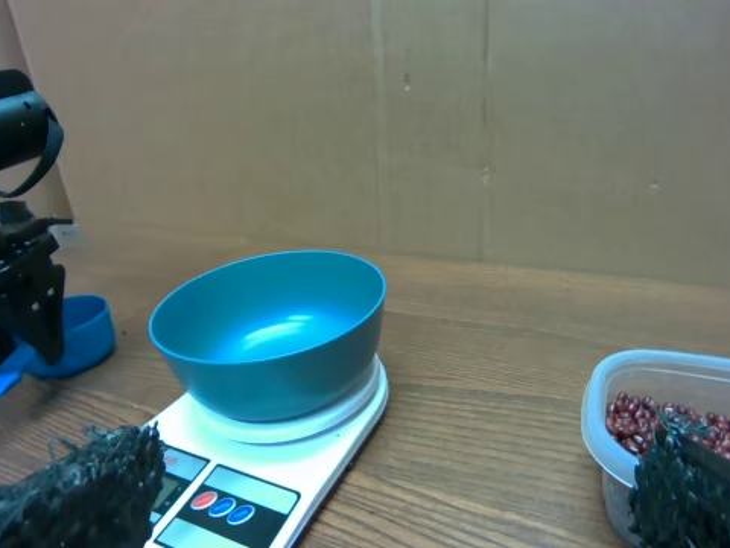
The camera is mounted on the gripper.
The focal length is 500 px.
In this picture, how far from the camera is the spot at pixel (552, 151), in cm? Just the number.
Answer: 54.9
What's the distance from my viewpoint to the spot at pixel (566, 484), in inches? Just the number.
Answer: 12.1
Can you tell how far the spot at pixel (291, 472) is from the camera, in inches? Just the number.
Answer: 12.4
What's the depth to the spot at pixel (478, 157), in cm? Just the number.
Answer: 59.2
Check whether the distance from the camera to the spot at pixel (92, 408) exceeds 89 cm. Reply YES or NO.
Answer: NO
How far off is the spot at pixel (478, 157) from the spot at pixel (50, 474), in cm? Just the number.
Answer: 57.6
